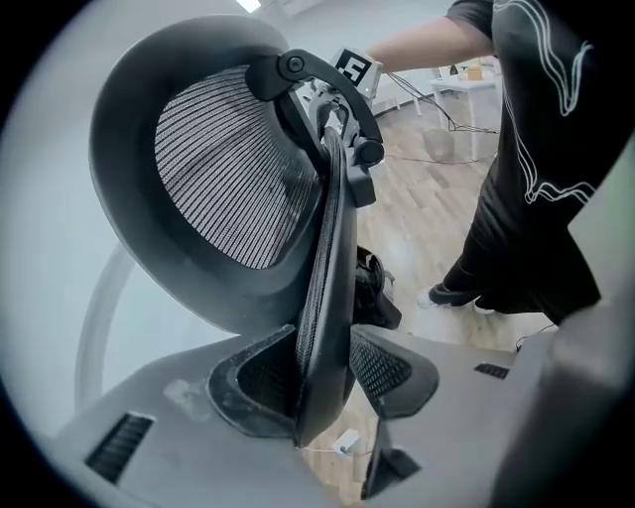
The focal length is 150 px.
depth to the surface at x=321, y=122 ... 27 cm
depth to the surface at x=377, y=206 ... 137 cm
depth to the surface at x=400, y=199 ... 124 cm
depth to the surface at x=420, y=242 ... 97 cm
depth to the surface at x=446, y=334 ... 63 cm
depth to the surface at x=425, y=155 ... 128 cm
